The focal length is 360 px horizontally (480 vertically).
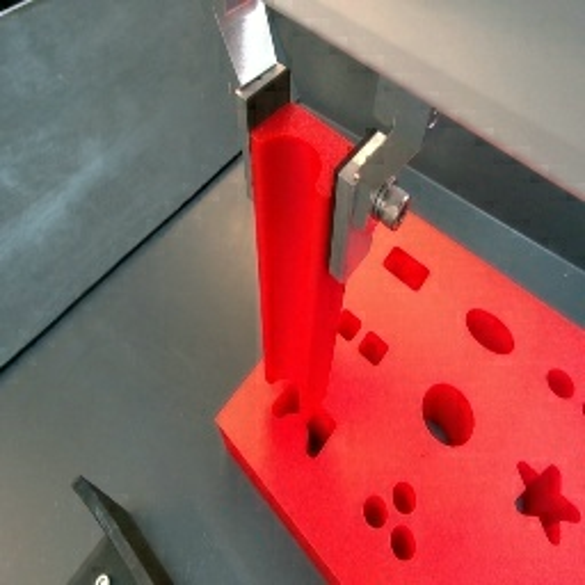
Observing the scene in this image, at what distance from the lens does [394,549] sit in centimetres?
22.8

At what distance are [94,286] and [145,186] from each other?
3.86 inches

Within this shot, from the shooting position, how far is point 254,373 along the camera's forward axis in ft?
0.873

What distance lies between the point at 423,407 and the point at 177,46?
1.319 feet

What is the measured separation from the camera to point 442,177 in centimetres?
41.2

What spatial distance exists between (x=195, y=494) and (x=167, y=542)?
0.030 meters

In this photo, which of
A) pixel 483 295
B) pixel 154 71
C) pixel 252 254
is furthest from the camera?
pixel 154 71

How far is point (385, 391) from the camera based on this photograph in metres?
0.256

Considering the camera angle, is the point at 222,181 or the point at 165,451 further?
the point at 222,181

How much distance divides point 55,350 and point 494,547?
1.222ft

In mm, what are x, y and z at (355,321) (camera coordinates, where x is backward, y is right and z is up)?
(-290, 56, -18)

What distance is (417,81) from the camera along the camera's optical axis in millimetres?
74

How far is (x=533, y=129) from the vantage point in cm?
6.3

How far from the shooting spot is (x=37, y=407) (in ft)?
1.021

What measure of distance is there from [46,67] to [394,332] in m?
0.390

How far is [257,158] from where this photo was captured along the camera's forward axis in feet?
0.421

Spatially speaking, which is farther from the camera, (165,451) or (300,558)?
(165,451)

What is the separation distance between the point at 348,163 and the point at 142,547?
23.5cm

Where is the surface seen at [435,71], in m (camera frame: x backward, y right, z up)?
(-0.071, 0.030, 0.033)

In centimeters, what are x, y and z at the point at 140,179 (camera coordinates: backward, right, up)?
(-39.5, -16.2, 9.4)

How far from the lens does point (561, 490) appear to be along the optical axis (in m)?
0.222

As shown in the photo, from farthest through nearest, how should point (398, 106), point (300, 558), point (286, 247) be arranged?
1. point (300, 558)
2. point (286, 247)
3. point (398, 106)

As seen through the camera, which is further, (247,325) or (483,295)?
(247,325)
